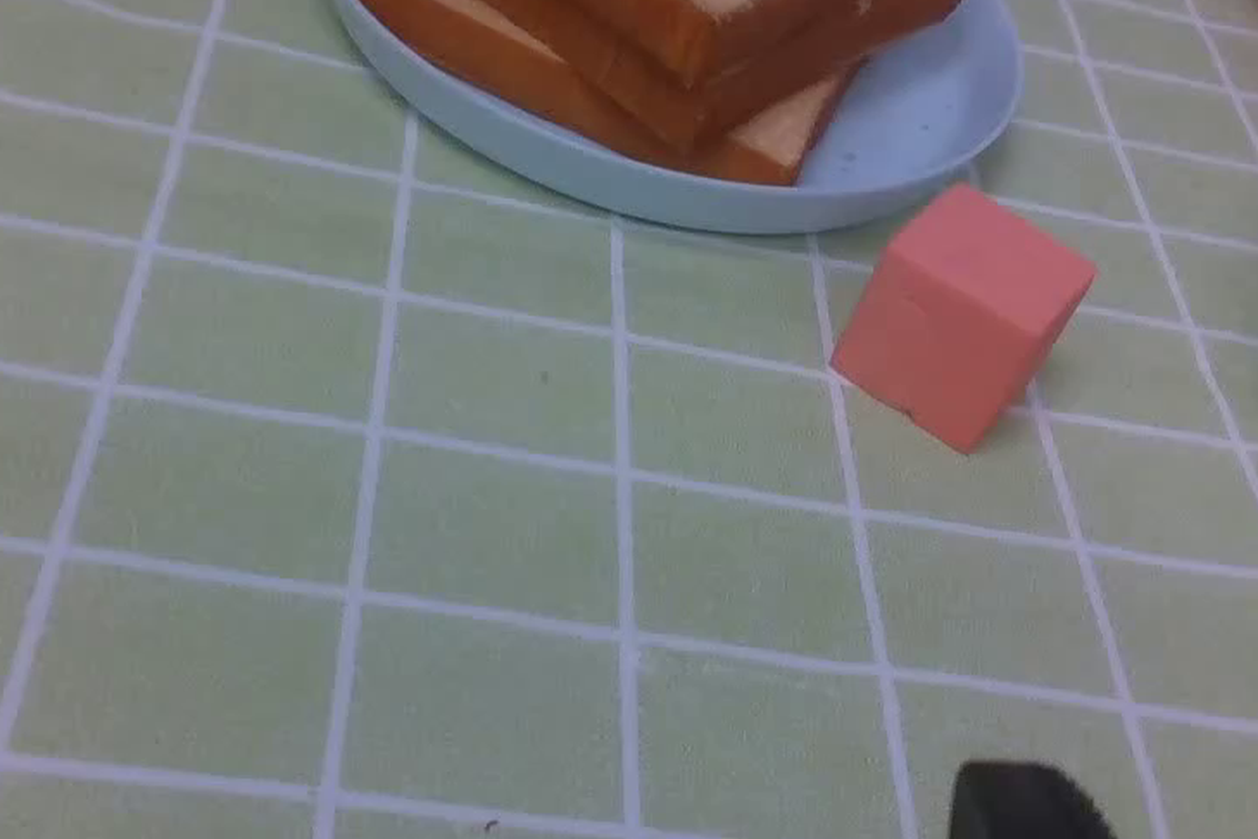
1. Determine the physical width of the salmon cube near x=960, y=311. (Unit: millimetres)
40 mm
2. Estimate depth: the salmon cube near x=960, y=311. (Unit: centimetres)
32.1 cm
